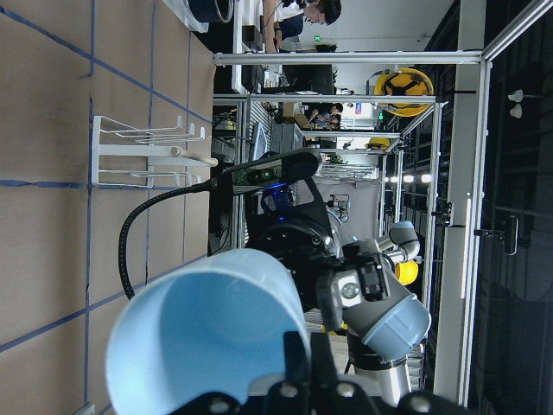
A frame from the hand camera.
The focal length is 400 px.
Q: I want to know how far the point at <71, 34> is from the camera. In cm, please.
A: 68.6 cm
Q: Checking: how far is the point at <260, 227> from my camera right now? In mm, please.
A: 315 mm
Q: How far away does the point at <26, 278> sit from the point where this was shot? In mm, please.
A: 615 mm
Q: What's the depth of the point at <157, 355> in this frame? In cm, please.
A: 18.5 cm
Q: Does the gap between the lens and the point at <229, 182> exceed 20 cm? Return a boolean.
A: true
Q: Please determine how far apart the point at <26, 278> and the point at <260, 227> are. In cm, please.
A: 49.0 cm
